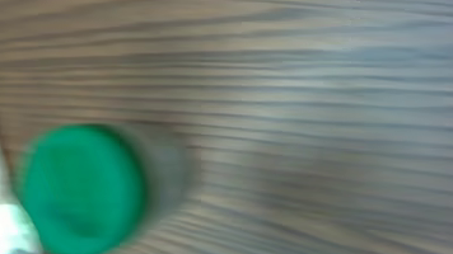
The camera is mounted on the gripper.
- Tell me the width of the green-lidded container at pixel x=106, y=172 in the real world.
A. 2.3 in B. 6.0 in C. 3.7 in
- A
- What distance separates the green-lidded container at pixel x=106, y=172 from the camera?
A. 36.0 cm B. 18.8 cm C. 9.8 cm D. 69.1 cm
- B
